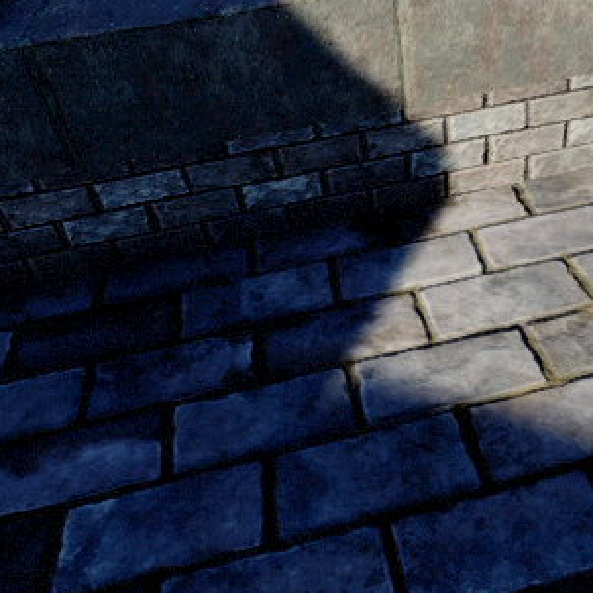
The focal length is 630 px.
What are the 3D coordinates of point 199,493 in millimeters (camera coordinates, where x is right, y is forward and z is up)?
(-272, 2111, -568)

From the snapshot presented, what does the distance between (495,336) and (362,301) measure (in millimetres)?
549

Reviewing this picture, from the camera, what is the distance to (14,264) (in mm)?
2903

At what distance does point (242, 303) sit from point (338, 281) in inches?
15.6

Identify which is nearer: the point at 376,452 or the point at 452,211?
the point at 376,452

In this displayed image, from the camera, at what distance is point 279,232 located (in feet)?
9.57

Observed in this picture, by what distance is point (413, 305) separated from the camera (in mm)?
2472

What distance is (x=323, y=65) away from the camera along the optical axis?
2.35 m

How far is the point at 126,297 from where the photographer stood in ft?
9.20

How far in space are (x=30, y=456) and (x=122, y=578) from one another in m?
0.59

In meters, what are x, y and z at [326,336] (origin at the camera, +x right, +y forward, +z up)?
(0.13, 2.45, -0.13)

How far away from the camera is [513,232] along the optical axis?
262 cm

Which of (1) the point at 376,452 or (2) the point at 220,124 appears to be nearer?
(1) the point at 376,452

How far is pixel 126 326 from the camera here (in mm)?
2698

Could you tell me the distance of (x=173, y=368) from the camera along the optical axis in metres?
2.48

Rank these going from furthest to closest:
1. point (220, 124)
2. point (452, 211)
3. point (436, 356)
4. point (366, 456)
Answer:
point (452, 211) → point (220, 124) → point (436, 356) → point (366, 456)

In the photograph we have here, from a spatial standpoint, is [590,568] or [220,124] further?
[220,124]

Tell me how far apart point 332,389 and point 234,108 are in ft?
3.72

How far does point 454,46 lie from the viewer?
2.33 metres

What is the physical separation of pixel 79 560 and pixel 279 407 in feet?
2.24

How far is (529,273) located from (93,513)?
1695mm

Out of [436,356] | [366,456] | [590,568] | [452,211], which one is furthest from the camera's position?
[452,211]

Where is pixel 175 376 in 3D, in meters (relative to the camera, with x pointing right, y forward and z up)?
(-0.41, 2.45, -0.26)
